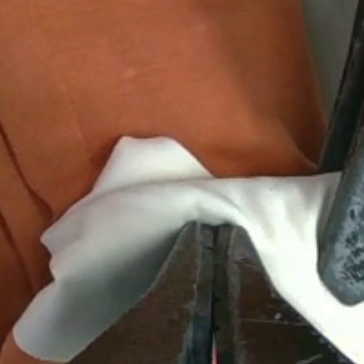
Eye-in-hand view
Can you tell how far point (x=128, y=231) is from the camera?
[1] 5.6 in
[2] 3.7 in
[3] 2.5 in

1

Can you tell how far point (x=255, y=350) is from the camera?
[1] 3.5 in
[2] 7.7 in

1

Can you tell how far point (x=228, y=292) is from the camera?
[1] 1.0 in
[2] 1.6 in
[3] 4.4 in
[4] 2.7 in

3

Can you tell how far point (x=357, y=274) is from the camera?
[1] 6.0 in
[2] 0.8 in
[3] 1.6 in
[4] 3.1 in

1

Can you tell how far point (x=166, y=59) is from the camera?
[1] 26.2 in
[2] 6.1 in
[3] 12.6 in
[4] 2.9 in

2

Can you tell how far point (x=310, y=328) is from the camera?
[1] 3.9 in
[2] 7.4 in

1

